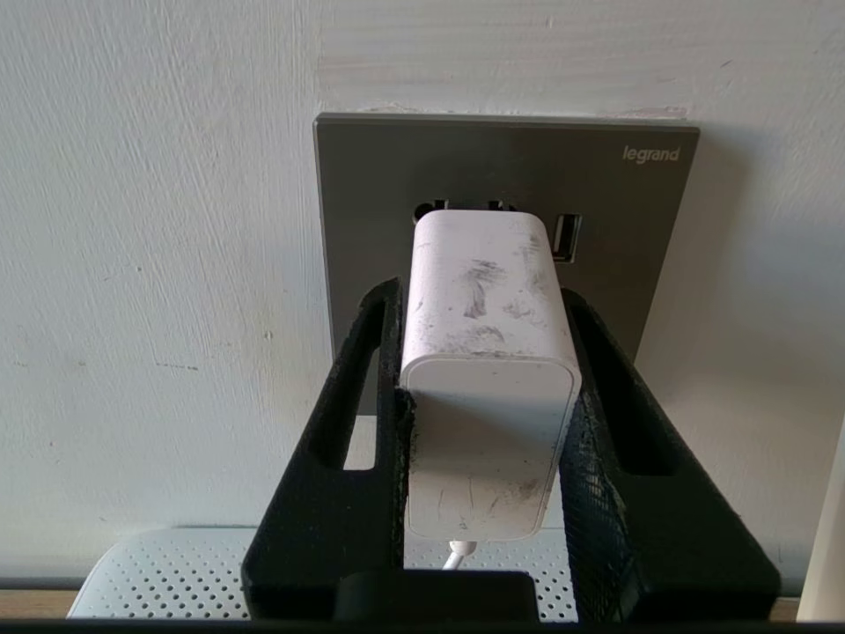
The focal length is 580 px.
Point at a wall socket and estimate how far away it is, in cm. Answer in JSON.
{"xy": [635, 221], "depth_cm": 14.1}
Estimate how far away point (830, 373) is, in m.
0.18
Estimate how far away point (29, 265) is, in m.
0.16
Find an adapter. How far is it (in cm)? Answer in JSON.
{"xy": [488, 353], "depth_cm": 9.4}
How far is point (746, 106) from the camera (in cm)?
13.5
